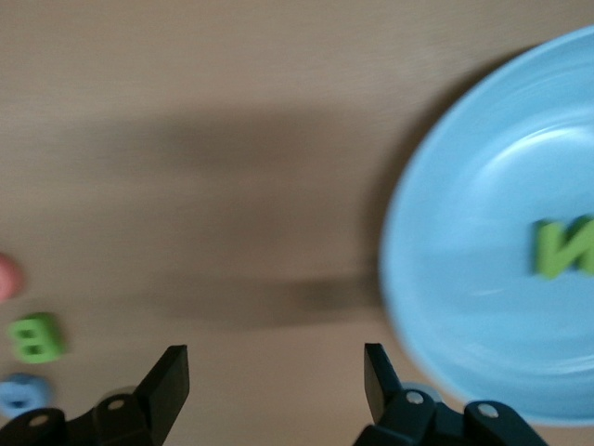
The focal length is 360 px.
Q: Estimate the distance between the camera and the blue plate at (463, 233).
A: 184 mm
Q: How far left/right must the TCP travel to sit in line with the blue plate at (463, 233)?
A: right by 96 mm
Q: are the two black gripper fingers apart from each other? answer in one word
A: yes
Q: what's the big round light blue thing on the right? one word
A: plate
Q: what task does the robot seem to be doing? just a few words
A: putting toy letters on a plate
